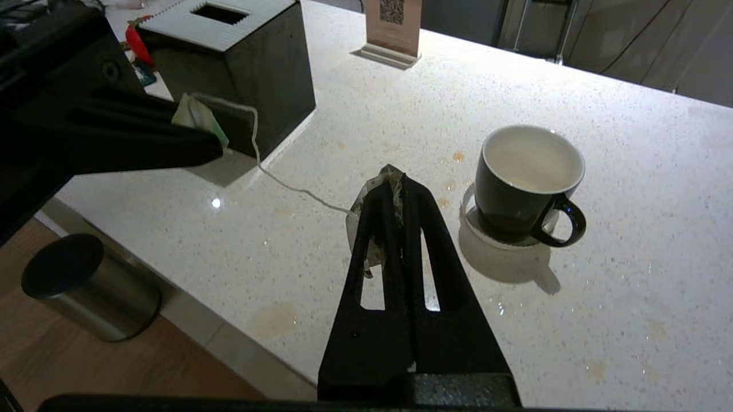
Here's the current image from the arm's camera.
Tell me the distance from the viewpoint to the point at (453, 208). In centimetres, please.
42
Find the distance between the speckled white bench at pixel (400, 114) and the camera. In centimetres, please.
53
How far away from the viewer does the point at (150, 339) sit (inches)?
46
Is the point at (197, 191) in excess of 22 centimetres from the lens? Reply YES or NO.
YES
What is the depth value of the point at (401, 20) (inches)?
23
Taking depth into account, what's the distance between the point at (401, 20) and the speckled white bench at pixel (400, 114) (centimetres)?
17
